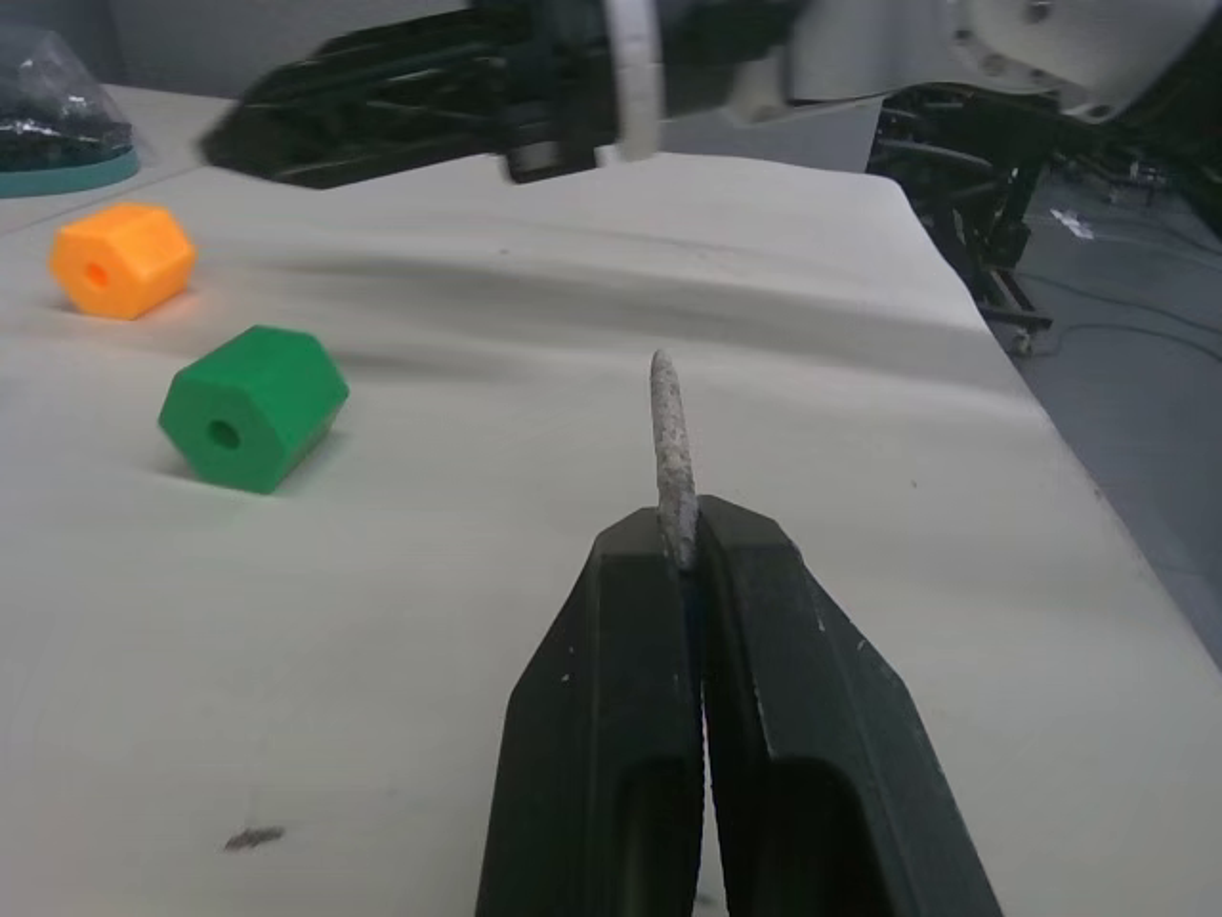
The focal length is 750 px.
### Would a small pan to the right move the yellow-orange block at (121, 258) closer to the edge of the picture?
Yes.

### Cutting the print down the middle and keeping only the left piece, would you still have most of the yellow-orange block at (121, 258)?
Yes.

